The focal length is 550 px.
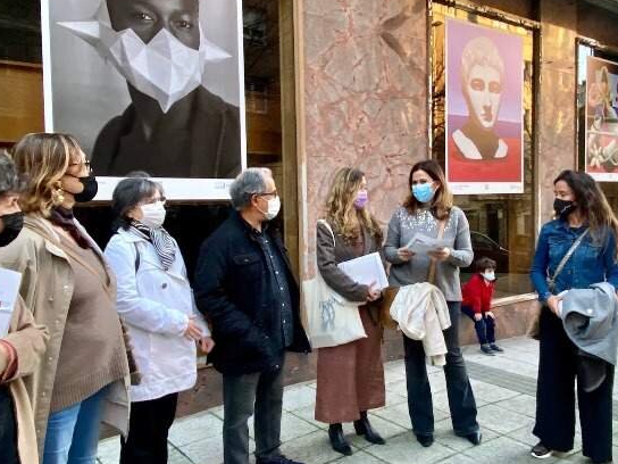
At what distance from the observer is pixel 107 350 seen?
229 centimetres

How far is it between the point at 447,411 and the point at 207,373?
1.99m

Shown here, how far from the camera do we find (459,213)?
3.86 meters

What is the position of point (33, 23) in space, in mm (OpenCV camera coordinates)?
(-1956, -1483, 3975)

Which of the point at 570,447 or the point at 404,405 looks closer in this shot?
the point at 570,447

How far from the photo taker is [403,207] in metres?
3.97

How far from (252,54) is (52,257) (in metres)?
3.50

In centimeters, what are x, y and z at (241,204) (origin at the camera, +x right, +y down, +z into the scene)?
(-38, -16, 312)

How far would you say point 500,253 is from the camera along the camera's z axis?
740cm

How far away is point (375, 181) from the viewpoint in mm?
5659

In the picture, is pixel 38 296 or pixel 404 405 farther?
pixel 404 405

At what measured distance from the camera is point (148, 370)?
270cm

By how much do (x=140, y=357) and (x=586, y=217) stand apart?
2784 mm

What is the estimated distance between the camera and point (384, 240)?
4376 mm

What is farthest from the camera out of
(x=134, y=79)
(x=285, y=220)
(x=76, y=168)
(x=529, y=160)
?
(x=529, y=160)

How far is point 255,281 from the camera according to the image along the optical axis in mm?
3078

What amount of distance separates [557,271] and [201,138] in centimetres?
296

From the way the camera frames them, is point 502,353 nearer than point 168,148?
No

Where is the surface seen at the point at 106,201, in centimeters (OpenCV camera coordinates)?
(-154, -23, 425)

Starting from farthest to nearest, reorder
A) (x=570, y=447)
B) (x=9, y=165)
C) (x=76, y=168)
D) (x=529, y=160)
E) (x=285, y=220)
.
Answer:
(x=529, y=160), (x=285, y=220), (x=570, y=447), (x=76, y=168), (x=9, y=165)

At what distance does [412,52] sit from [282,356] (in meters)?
4.02

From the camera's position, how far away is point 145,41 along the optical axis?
4.40 metres

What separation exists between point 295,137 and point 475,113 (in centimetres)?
267
